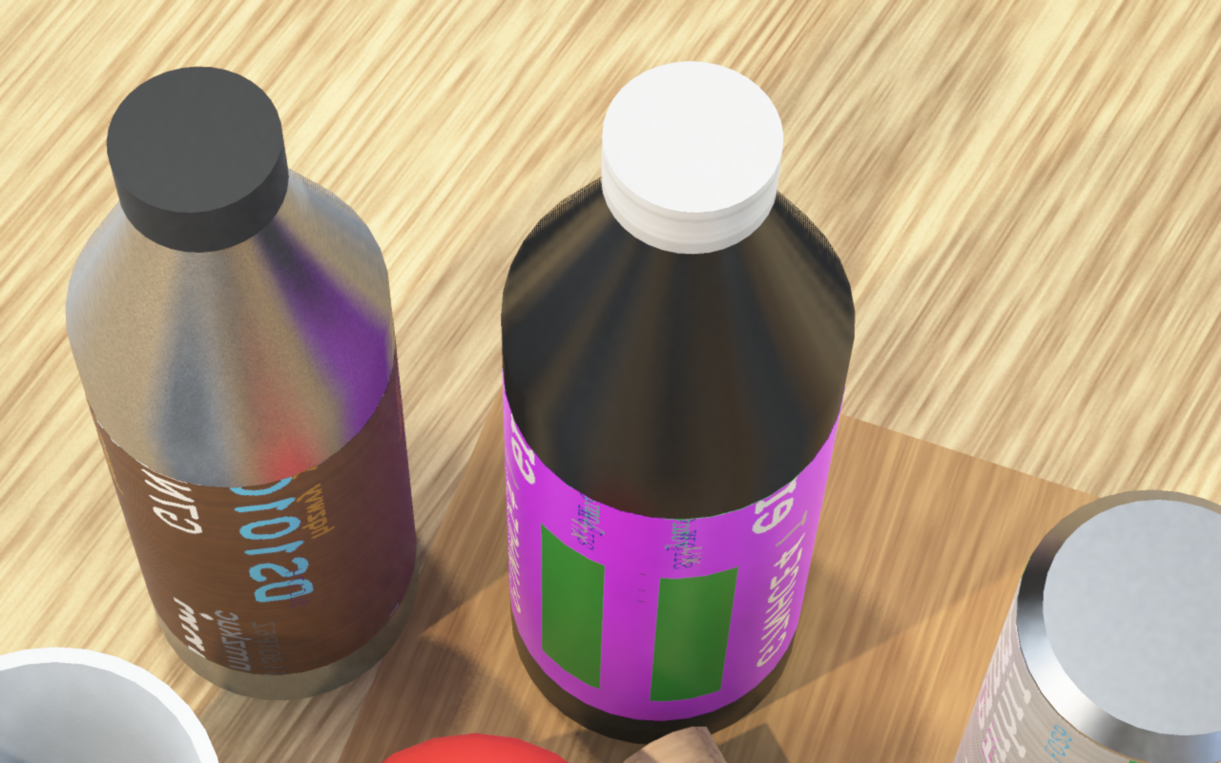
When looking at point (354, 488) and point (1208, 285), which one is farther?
point (1208, 285)

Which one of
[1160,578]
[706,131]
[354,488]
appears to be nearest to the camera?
[706,131]

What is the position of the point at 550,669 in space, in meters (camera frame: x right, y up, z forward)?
(-0.013, -0.063, 0.590)

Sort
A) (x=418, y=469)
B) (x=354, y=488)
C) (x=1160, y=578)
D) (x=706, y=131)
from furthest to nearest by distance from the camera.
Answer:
(x=418, y=469) → (x=354, y=488) → (x=1160, y=578) → (x=706, y=131)

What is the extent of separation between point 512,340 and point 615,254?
37mm

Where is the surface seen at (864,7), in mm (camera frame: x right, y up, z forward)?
(66, 97, 702)

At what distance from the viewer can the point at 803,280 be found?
1.573 ft

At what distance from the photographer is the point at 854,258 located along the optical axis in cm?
66.6

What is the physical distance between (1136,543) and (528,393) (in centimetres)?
11.2

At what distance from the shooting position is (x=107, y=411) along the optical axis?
504mm

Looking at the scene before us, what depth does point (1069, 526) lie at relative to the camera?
0.48m

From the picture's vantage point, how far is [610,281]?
18.42 inches

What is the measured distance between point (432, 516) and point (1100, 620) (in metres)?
0.20

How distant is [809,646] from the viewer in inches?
24.24

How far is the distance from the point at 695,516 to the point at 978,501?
0.15 meters

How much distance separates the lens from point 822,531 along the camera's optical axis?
63.0 cm

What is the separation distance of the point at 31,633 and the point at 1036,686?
24.9 cm

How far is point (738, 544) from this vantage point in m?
0.52

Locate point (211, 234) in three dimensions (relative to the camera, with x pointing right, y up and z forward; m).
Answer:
(-0.068, 0.025, 0.463)

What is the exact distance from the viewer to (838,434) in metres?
0.64

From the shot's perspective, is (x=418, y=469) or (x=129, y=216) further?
(x=418, y=469)

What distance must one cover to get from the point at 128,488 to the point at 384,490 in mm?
52
